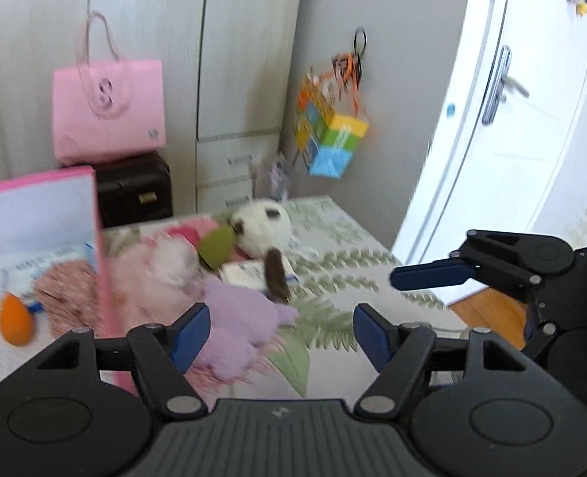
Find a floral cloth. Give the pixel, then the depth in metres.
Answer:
(67,291), 0.246 metres

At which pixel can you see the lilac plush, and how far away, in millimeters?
(240,327), 288 millimeters

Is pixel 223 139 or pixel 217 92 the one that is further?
pixel 223 139

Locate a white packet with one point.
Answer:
(50,260)

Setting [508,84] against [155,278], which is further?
[508,84]

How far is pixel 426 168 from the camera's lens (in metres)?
0.736

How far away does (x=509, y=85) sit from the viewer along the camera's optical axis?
2.127ft

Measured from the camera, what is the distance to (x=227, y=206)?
1.315 metres

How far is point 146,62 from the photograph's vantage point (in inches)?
29.02

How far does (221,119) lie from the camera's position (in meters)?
1.072

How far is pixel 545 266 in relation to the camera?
0.155 meters

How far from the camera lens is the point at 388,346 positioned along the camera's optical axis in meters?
0.099

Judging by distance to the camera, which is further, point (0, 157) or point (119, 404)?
point (0, 157)

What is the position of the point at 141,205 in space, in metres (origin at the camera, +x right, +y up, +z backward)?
(-0.411, 0.090, -0.822)

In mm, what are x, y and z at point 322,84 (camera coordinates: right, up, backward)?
(87, 437, -867)

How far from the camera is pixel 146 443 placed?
0.156 feet

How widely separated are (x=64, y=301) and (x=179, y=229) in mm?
164

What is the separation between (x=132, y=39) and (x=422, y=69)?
0.783 m

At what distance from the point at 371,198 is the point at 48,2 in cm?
107.8

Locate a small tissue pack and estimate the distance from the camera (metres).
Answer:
(248, 274), 0.362 metres

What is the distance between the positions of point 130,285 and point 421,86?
28.36 inches
